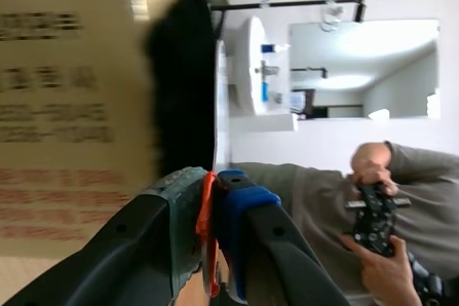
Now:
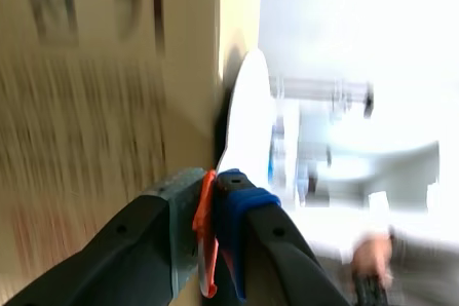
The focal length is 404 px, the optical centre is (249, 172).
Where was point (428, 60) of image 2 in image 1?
out of view
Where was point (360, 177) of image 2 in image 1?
[358, 86]
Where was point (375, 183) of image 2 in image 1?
[374, 89]
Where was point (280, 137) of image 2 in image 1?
[271, 53]
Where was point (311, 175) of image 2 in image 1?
[307, 89]
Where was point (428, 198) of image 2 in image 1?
[429, 104]
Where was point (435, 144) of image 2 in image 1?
[433, 43]
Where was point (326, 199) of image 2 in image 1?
[324, 112]
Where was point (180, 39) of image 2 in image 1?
out of view
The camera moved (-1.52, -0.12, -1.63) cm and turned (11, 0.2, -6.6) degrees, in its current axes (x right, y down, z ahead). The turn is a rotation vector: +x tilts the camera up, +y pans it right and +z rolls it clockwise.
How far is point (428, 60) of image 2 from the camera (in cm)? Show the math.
Match in image 1: out of view, so can't triangulate
Depth by eye ≈ 214.3 cm
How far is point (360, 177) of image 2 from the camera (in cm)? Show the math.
Match in image 1: (358, 86)
Lens distortion: small
With the camera's turn undone = (358, 86) rotated by (-11, -0.2, 6.6) degrees = (359, 177)
Shift in x = 359 - 360 = -1 px, too small to triangulate
Depth by eye ≈ 252.7 cm
